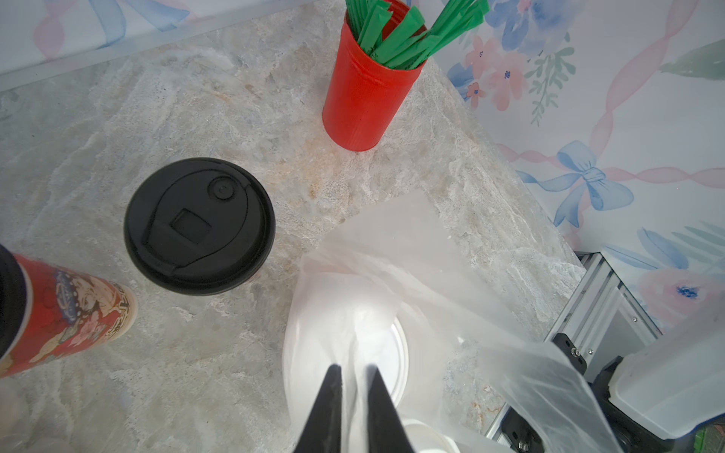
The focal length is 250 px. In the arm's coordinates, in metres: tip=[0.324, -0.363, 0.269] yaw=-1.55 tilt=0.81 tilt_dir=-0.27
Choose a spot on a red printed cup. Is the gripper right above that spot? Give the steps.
Red printed cup: pixel (74, 313)
Spot straight below the gripper: (300, 332)
Gap right in the image ≈ -0.172 m
Gap up in the image ≈ 0.022 m
Image right, in the arm's axes = (cos(yaw), sin(yaw)) = (cos(-1.55), sin(-1.55)) = (0.021, -1.000)
Image up, in the arm's axes = (-sin(yaw), cos(yaw)) = (1.000, 0.021)
Move = gap right × image right + gap up × image up = -0.172 × (0.021, -1.000) + 0.022 × (1.000, 0.021) = (0.018, 0.172) m
Goal = tip + move = (0.324, -0.363) + (0.018, 0.172) = (0.342, -0.191) m
Length of the move = √(0.018² + 0.172²) = 0.173 m
Lined up (within 0.02 m)? 0.173 ≥ 0.02, so no
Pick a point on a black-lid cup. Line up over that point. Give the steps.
Black-lid cup: pixel (200, 225)
Spot straight below the gripper: (300, 332)
Gap right in the image ≈ -0.081 m
Gap up in the image ≈ 0.071 m
Image right, in the arm's axes = (cos(yaw), sin(yaw)) = (cos(-1.55), sin(-1.55)) = (0.021, -1.000)
Image up, in the arm's axes = (-sin(yaw), cos(yaw)) = (1.000, 0.021)
Move = gap right × image right + gap up × image up = -0.081 × (0.021, -1.000) + 0.071 × (1.000, 0.021) = (0.069, 0.082) m
Goal = tip + move = (0.324, -0.363) + (0.069, 0.082) = (0.393, -0.281) m
Length of the move = √(0.069² + 0.082²) = 0.107 m
Lined up before the move (within 0.02 m)? 0.107 ≥ 0.02, so no
